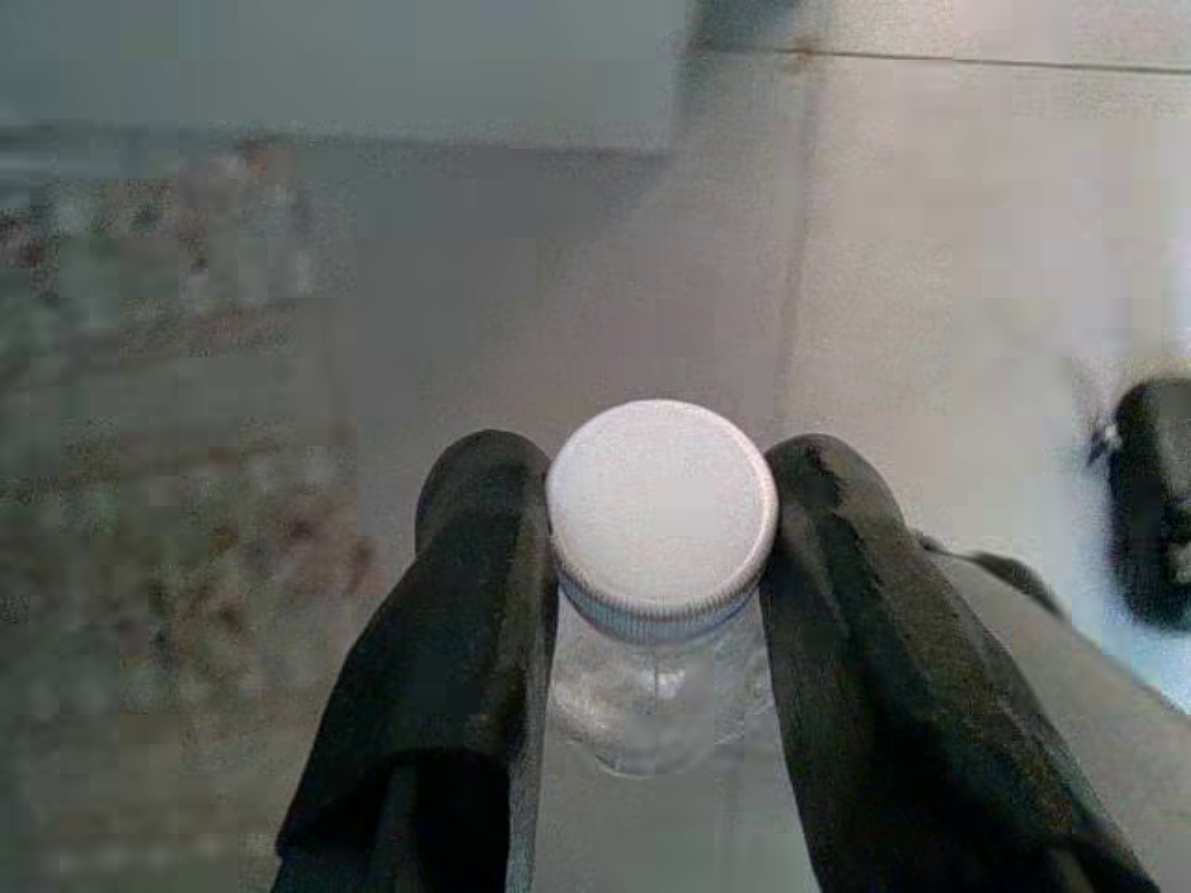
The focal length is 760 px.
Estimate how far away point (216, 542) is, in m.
0.690
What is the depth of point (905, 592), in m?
0.066
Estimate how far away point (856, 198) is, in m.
0.602
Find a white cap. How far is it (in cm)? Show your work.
Location: (659, 488)
Endpoints: (648, 400), (681, 636)
Apparent size = sqrt((681 - 648)**2 + (636 - 400)**2) = 238 px
True size ~ 2.8 cm
Distance = focal length * true size / apparent size = 760 * 2.8 / 238 = 8.9 cm
